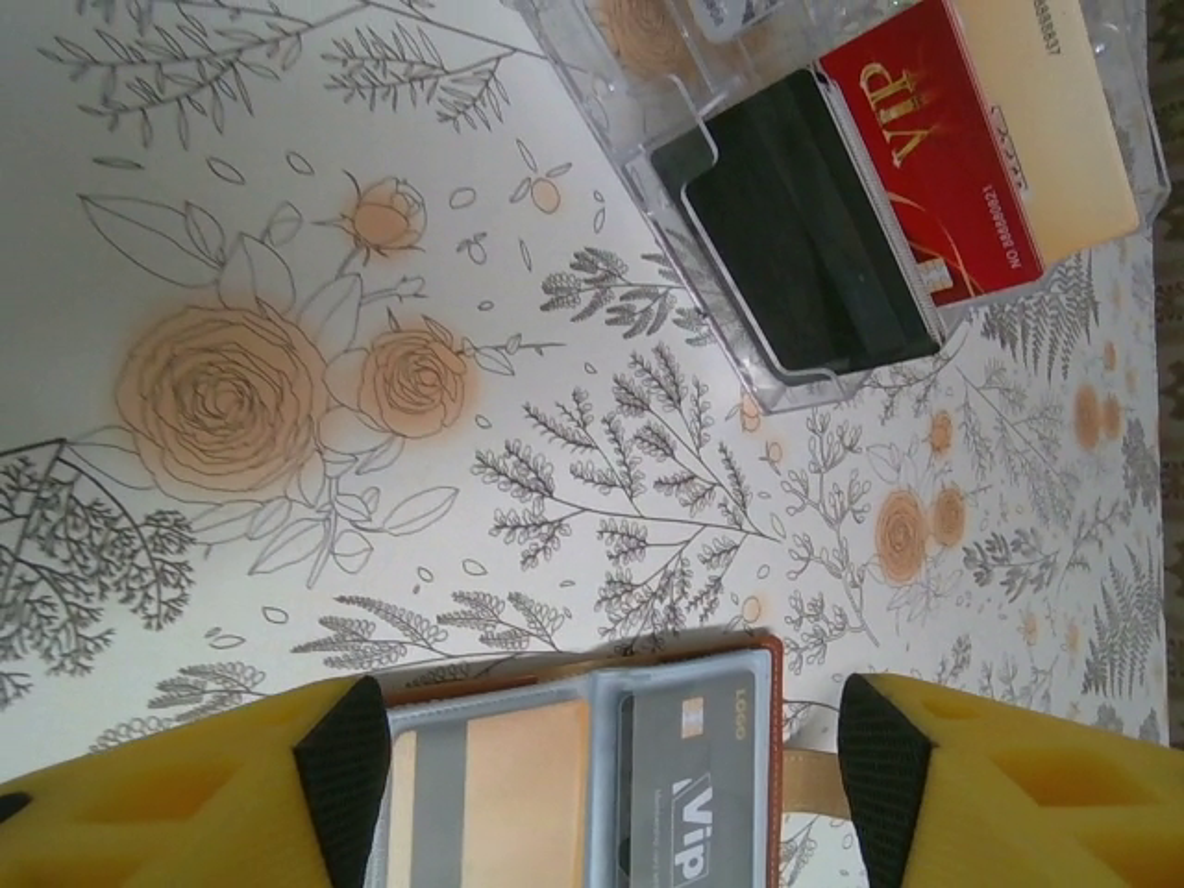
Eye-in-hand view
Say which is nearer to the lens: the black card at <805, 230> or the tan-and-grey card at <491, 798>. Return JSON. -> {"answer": "tan-and-grey card"}
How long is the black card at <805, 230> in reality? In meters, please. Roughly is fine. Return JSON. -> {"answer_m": 0.09}
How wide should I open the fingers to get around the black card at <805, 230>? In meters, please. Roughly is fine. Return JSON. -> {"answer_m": 0.05}
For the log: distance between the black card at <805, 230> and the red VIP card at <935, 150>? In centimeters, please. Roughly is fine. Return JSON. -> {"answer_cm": 4}
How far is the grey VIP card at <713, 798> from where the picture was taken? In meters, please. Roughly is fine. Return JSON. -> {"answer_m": 0.21}
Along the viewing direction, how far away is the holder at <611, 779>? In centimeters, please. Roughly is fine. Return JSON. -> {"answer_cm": 19}
